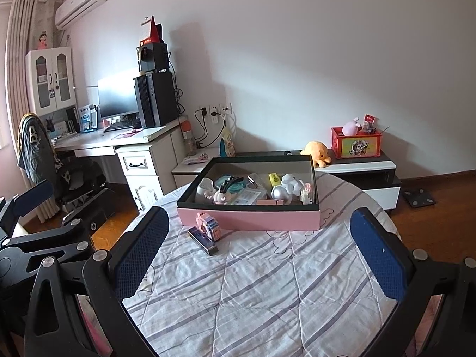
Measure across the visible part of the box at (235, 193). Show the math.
Real size ~ 28.1 cm
Opposite edges: (181, 195), (317, 192)
Apparent size = sqrt((317 - 181)**2 + (195 - 192)**2) = 136 px
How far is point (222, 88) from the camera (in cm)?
154.6
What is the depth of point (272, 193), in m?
0.455
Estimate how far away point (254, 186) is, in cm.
51.0
